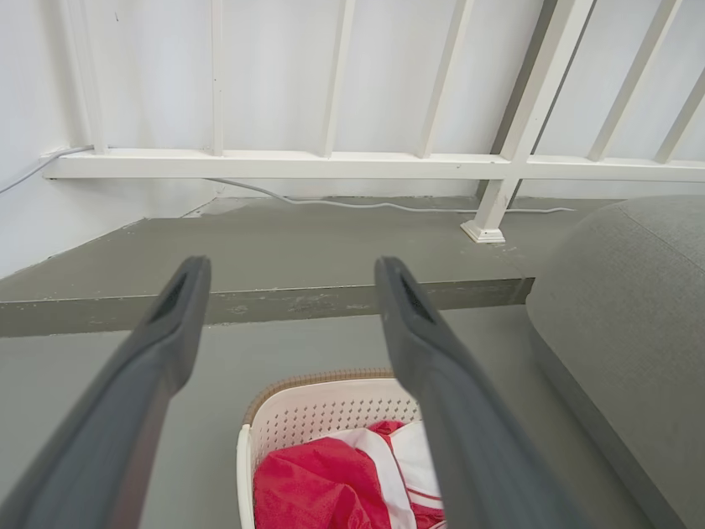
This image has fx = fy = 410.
The depth at the point at <316, 322> is 76.4 cm.
Between the point at <289, 392> and the point at <316, 322>, the distance is 28.4 cm.
Going straight from the point at <568, 422> to the point at <363, 164> covers 52.5 cm.
Judging by eye, the point at <268, 55> is 82.5 cm from the camera.
The straight-line distance between the point at <216, 123> and the point at <589, 66> is 85.7 cm.
From the lens, the point at <568, 422> is about 69.0 cm away.
Checking the point at <216, 123> against the point at <289, 392>, the one with less depth is the point at <289, 392>.
From the camera's viewpoint, the closer of the point at <589, 66> and the point at <363, 164> is the point at <363, 164>.
